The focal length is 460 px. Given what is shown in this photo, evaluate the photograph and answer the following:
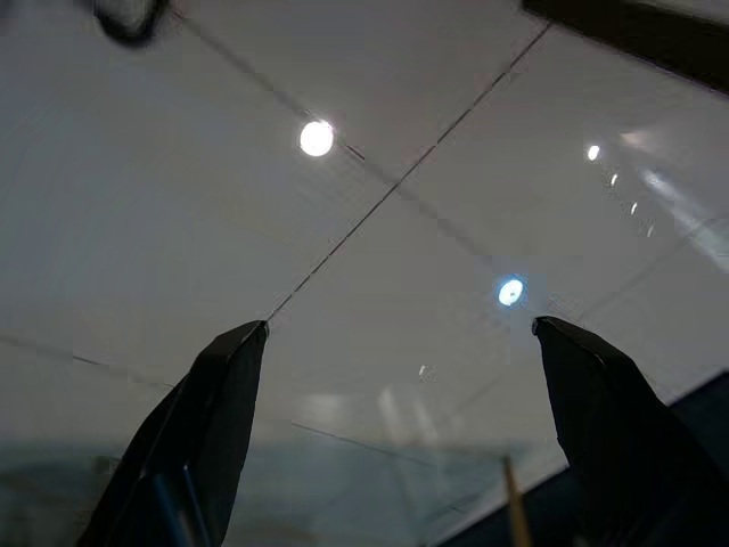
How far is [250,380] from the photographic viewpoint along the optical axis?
99mm

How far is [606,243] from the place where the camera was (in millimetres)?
843

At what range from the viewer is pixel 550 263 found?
84.7 cm

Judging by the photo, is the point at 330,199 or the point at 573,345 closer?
the point at 573,345

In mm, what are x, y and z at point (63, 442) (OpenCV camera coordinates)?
(-605, 348, 917)

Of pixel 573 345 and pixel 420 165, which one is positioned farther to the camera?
pixel 420 165

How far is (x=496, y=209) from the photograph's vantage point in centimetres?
76.7

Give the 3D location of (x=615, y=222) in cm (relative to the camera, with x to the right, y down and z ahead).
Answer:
(44.5, -8.2, 82.1)

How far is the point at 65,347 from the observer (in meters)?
0.765

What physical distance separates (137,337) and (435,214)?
541 mm

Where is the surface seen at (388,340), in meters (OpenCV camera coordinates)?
(0.043, 0.135, 0.872)

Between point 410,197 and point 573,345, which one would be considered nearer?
point 573,345

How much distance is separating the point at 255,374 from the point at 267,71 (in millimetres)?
557

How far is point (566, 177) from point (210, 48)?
0.569 m

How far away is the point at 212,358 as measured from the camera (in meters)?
0.086

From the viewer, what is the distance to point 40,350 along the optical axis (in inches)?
29.96

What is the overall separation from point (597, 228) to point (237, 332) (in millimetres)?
849

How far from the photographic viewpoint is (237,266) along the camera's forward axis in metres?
0.748

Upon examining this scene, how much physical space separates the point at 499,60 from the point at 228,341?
2.091 ft

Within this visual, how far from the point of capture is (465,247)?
0.794 meters

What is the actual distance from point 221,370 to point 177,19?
567 mm
